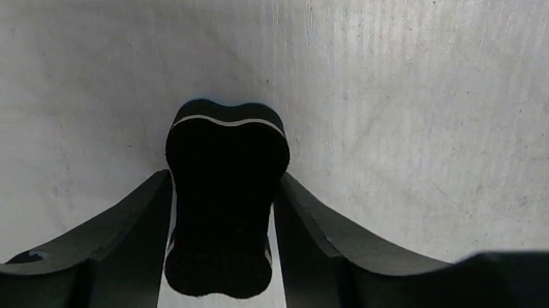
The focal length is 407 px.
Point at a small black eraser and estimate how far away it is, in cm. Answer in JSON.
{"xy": [225, 199], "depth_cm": 13.4}
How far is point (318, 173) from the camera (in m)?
0.150
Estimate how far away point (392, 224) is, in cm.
15.7
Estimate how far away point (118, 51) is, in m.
0.137
